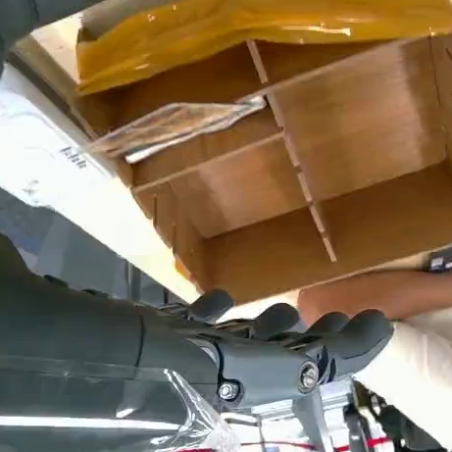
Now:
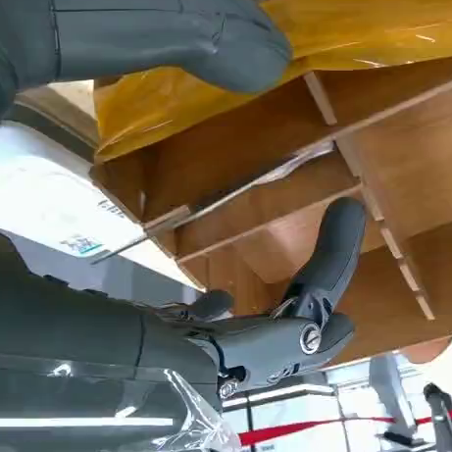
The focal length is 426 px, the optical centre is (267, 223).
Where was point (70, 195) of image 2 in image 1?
[38, 137]
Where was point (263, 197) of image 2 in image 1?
[208, 141]
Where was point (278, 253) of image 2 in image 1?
[216, 207]
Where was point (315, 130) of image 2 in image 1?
[252, 86]
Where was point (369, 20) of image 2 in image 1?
[294, 8]
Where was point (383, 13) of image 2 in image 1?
[304, 5]
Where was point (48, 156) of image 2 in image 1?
[27, 96]
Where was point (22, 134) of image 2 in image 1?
[7, 73]
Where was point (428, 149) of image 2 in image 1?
[338, 125]
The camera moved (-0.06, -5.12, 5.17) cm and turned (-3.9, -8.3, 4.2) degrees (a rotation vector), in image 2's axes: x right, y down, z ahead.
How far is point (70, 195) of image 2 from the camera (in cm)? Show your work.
Same point in image 1: (38, 137)
Lens distortion: small
Without the rotation = (38, 137) rotated by (3.9, 8.3, -4.2) degrees = (103, 127)
Shift in y = 127 - 195 = -68 px
Pixels from centre = 127 - 223 = -96 px
Depth = (focal length · move down - pixels from centre · move ahead) / shift = (426 · (-5.12) - (-96) · 5.17) / (-68) = (-2181.12 - (-496.32)) / (-68) = -1684.8 / (-68) = 24.8 cm
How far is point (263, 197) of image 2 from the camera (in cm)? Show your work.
Same point in image 1: (208, 141)
Lens distortion: small
Without the rotation = (208, 141) rotated by (3.9, 8.3, -4.2) degrees = (263, 114)
Shift in y = 114 - 197 = -83 px
Pixels from centre = 114 - 223 = -109 px
Depth = (focal length · move down - pixels from centre · move ahead) / shift = (426 · (-5.12) - (-109) · 5.17) / (-83) = (-2181.12 - (-563.53)) / (-83) = -1617.59 / (-83) = 19.5 cm
